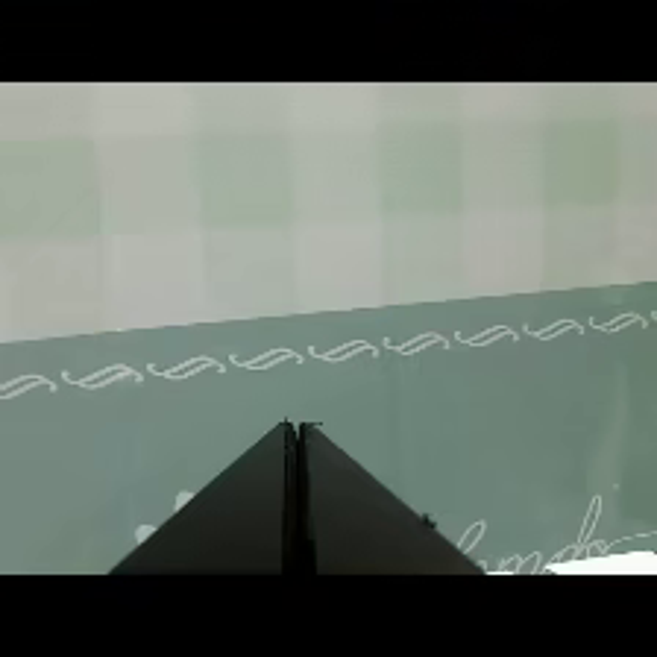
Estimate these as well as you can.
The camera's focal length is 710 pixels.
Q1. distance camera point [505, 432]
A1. ~33.7 cm

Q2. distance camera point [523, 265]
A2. ~32.6 cm

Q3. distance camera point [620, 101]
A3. ~32.6 cm

